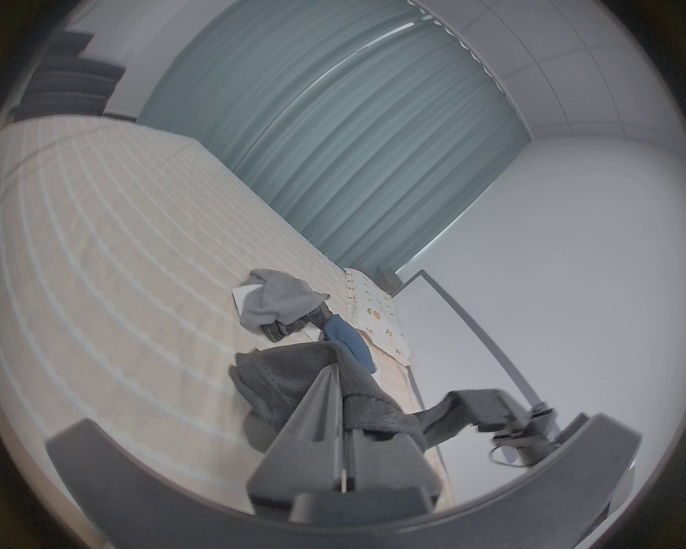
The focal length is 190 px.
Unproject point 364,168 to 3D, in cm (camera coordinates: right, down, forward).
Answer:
(18.1, -85.6, 137.3)

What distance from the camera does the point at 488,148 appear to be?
1269 millimetres

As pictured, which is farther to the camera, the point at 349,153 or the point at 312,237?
the point at 312,237

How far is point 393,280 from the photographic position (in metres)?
1.611

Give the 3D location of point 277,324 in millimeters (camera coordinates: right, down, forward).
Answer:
(-164, 129, 448)

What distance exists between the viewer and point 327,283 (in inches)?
39.05

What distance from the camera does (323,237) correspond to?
1598mm

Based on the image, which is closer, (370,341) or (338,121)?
(370,341)

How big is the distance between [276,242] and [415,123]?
148.4 cm

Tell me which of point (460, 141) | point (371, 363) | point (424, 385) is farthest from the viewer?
point (460, 141)

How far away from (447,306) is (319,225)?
115.8 centimetres

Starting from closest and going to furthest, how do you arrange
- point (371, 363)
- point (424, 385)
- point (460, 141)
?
1. point (371, 363)
2. point (424, 385)
3. point (460, 141)

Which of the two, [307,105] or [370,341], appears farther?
[307,105]

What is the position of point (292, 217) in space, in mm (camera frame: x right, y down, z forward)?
(-421, -476, 1512)

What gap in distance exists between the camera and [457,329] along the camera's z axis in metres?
0.856

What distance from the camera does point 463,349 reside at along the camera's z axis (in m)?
0.755

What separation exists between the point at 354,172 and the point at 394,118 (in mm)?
576

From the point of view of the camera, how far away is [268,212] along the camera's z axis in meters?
1.068

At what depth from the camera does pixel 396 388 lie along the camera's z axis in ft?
2.329

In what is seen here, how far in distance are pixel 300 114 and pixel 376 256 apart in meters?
1.387

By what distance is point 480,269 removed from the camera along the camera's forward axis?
997mm

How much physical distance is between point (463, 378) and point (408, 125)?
1.777 meters

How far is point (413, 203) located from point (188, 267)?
1628 mm
